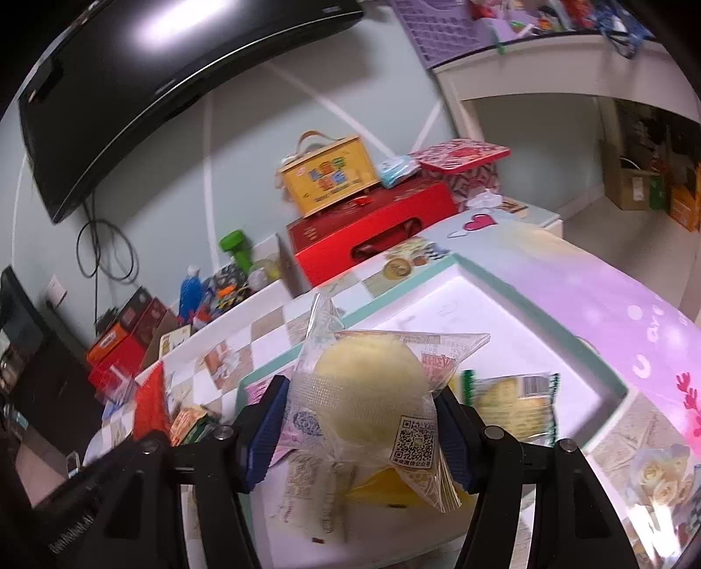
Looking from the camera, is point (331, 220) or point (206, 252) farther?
point (206, 252)

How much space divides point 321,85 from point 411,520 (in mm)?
807

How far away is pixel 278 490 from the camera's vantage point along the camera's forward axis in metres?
0.19

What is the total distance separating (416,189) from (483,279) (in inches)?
12.43

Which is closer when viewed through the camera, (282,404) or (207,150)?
(282,404)

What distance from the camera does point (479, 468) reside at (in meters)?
0.06

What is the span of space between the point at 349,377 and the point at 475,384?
0.389 ft

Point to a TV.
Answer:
(153, 87)

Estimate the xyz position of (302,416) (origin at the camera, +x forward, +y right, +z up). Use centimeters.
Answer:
(10.6, -2.2, -4.5)

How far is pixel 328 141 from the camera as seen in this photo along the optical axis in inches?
23.20

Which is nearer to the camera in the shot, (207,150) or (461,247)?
(461,247)

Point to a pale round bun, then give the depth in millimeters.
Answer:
[373,389], 95 millimeters

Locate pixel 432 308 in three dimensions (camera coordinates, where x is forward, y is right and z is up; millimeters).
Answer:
(277, 82, 1)

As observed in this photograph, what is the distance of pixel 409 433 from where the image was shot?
93 mm

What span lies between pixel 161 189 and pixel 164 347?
0.41 metres

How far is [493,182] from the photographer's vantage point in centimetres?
55.3

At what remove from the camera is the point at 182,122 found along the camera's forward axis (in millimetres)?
452

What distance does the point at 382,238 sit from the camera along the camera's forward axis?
490mm

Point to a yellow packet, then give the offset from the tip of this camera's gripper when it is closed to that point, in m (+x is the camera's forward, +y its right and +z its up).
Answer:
(512,403), offset (0.017, 0.102, -0.025)

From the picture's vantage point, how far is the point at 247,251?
2.159 feet

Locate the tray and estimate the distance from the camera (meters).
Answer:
(482, 280), 0.251 meters
